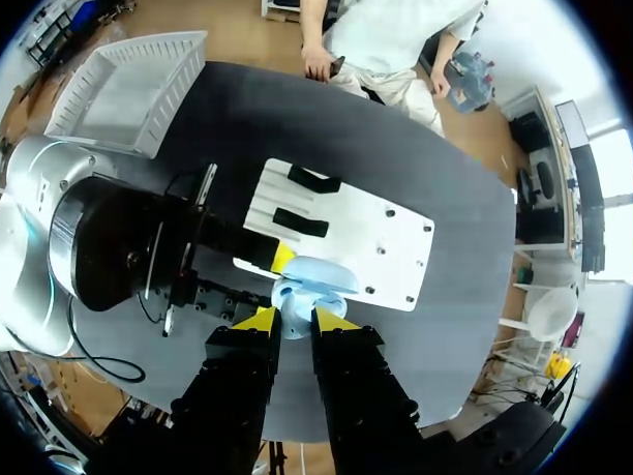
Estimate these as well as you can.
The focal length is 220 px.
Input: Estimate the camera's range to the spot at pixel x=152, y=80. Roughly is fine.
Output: approx. 251 mm
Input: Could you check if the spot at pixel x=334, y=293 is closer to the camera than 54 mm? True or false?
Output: false
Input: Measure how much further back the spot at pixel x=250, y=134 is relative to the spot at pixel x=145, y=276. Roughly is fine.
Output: approx. 187 mm
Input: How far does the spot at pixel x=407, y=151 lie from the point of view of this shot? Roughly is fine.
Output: approx. 353 mm
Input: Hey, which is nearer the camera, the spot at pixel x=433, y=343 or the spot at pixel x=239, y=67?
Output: the spot at pixel x=239, y=67
